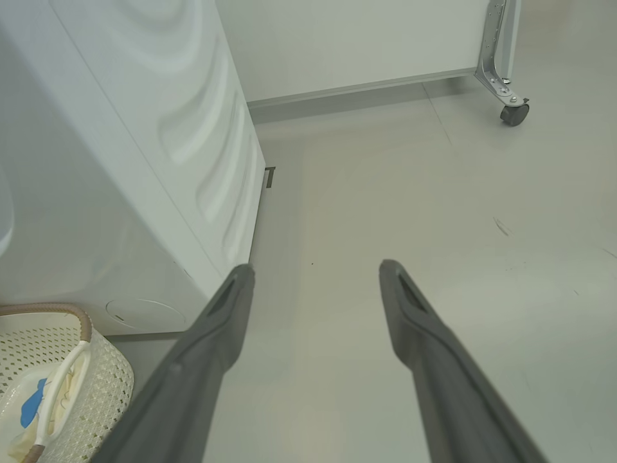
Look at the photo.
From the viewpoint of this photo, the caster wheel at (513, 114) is 72 cm away.
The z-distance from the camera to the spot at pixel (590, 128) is 69 cm.
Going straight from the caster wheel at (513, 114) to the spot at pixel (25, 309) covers 100 cm.
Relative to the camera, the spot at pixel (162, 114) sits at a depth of 35 cm.
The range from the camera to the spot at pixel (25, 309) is 43 cm.
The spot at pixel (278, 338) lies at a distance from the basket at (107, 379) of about 24 cm.
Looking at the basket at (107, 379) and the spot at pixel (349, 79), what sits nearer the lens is the basket at (107, 379).
